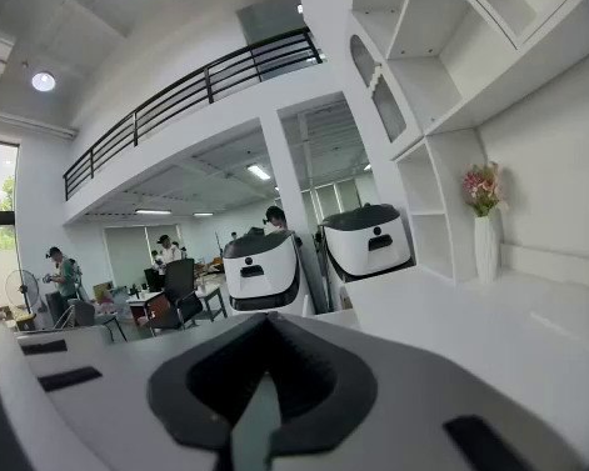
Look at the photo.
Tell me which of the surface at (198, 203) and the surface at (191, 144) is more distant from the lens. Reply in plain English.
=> The surface at (198, 203).
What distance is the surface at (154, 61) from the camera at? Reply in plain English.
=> About 2.07 m.
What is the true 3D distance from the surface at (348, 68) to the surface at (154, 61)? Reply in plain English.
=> I'd say 3.52 m.
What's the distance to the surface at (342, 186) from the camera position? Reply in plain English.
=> 5.99 m, roughly.
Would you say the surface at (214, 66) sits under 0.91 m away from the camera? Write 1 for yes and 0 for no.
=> 0
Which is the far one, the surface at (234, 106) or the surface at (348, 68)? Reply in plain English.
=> The surface at (234, 106).
